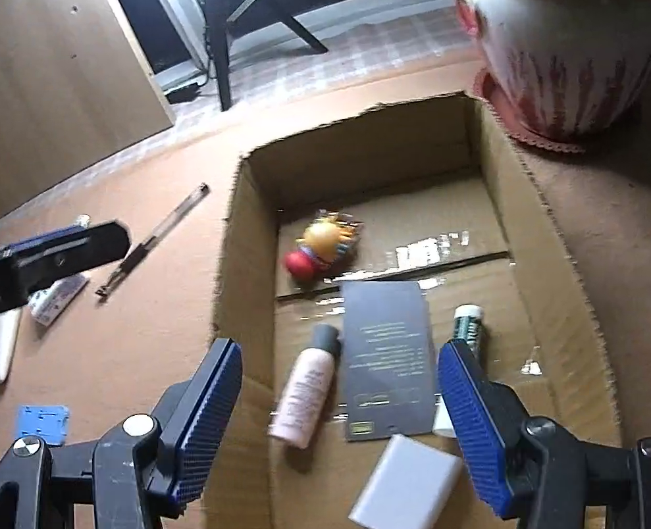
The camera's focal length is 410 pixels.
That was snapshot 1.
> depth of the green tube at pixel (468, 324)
0.208 meters.
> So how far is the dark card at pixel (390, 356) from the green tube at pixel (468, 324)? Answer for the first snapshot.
0.047 meters.
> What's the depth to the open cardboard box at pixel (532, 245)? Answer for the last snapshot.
0.197 meters.
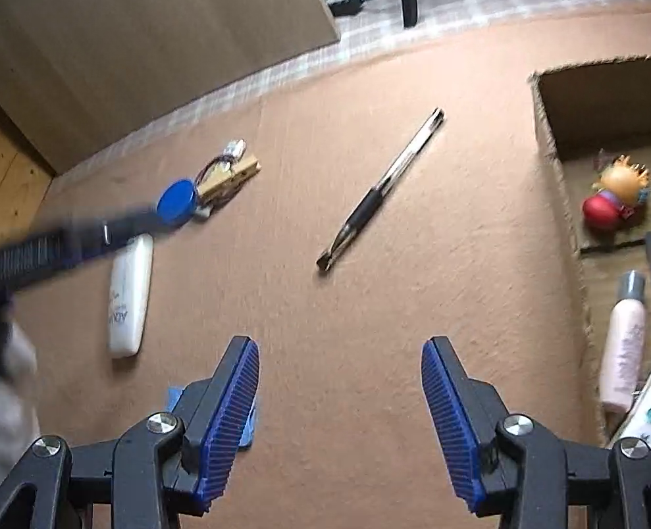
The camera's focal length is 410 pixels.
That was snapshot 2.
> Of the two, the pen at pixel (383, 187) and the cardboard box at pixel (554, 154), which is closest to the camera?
The cardboard box.
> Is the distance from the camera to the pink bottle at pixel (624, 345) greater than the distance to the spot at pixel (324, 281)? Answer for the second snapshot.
No.
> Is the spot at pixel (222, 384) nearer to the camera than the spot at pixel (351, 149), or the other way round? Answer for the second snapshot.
The spot at pixel (222, 384).
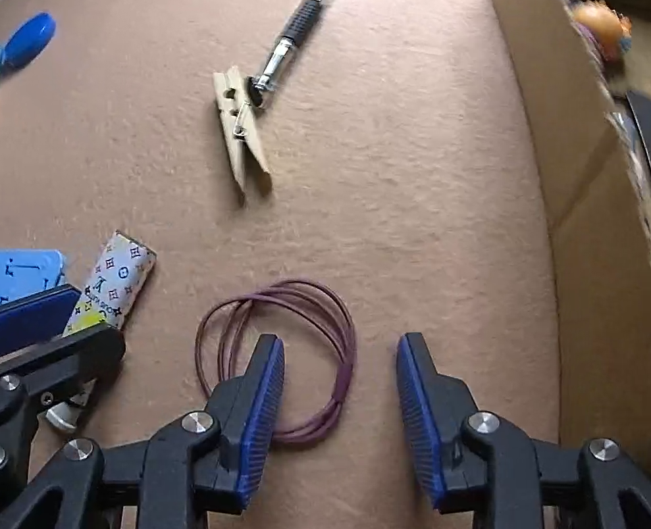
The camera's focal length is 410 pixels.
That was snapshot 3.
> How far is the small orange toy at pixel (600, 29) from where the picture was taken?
0.125 meters.
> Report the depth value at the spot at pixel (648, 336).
0.064 meters.
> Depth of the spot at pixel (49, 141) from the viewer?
0.180 meters.
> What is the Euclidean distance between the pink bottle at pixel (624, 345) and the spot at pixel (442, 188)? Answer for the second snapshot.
0.158 meters.
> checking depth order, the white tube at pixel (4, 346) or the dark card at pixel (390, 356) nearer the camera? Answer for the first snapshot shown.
The dark card.
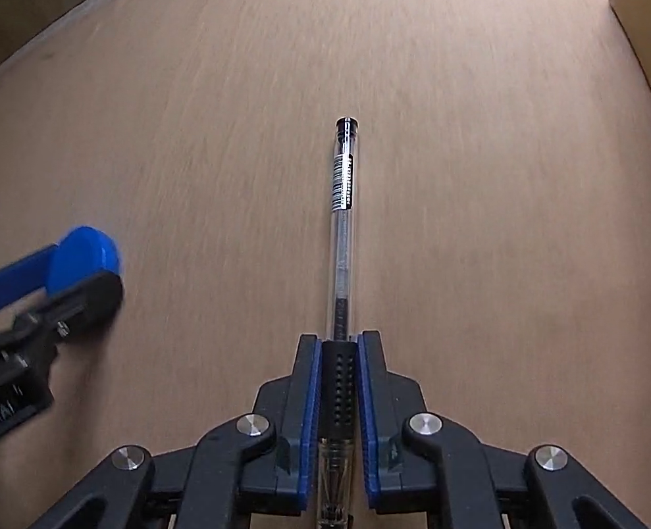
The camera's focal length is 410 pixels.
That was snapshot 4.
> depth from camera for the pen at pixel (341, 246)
0.140 meters.
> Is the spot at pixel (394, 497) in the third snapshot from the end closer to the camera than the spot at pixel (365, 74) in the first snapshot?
Yes.
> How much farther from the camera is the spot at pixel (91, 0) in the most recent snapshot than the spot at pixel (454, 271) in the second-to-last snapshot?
0.204 meters.
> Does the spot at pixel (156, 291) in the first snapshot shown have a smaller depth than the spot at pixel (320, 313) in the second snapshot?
No.
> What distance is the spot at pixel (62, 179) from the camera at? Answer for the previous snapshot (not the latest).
0.170 meters.
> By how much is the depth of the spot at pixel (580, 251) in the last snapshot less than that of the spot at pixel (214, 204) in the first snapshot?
0.245 meters.
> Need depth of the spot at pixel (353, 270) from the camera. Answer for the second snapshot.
0.268 meters.
